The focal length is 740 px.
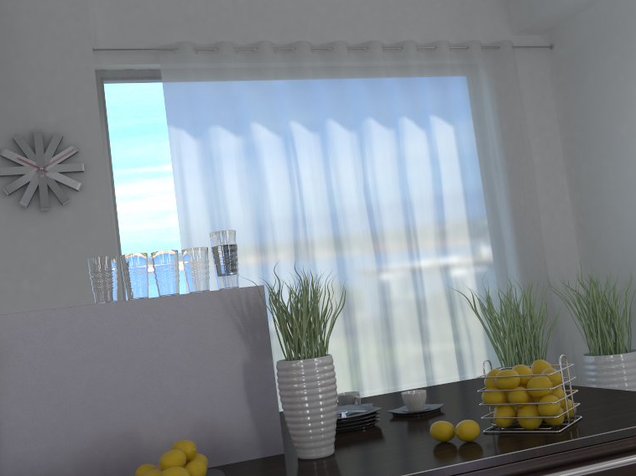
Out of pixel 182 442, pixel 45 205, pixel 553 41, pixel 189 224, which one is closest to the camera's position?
pixel 182 442

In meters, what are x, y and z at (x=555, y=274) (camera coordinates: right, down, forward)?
(1.87, 0.29, 5.89)

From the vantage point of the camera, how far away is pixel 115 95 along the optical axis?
5076mm

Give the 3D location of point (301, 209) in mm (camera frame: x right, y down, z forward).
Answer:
(-115, -196, 5194)

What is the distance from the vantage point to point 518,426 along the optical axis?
1928mm

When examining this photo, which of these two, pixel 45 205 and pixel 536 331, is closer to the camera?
pixel 45 205

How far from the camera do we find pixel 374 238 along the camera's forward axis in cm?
532

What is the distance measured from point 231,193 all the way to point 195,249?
10.2ft

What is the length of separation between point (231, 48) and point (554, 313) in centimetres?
314

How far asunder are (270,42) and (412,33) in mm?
1189

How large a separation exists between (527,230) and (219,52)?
2668mm

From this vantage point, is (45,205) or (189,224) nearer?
(45,205)

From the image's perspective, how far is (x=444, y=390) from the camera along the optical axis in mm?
2812

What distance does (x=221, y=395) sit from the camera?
1916 millimetres

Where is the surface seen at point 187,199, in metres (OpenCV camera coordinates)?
(-0.87, -0.26, 4.97)

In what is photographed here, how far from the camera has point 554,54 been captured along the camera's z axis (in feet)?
19.9

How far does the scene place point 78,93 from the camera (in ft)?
15.5

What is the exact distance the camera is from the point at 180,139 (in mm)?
4993

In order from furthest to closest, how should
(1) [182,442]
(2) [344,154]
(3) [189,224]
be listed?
1. (2) [344,154]
2. (3) [189,224]
3. (1) [182,442]

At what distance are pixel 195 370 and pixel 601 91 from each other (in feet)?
15.2

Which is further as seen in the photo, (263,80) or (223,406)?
(263,80)

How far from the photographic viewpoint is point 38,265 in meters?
4.51

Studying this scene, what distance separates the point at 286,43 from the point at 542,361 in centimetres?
394
